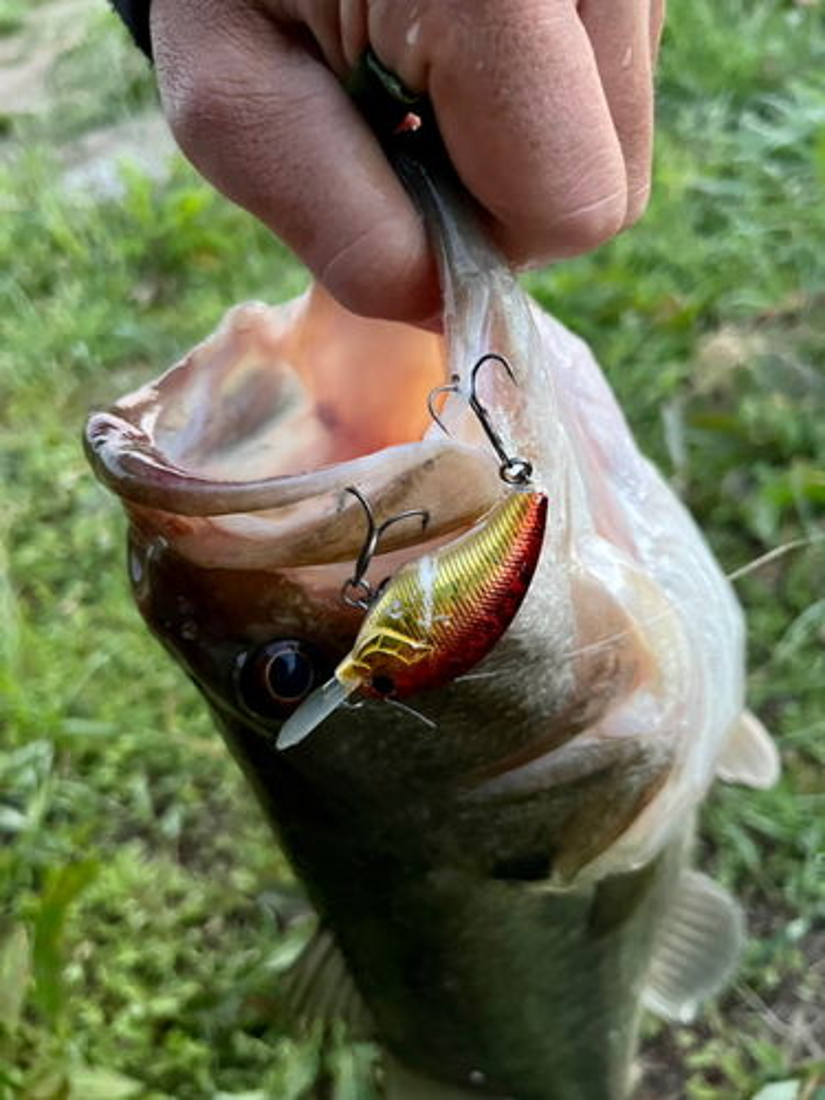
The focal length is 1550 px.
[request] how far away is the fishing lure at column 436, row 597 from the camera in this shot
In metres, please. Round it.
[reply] About 0.26 m
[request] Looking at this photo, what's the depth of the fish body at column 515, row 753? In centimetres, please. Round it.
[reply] About 33 cm
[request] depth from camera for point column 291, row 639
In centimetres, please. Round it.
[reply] About 30 cm
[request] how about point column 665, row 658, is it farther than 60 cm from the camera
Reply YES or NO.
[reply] NO
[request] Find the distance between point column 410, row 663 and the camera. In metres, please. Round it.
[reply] About 0.26 m
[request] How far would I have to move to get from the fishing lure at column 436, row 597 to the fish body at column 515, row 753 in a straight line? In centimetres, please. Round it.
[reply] About 8 cm
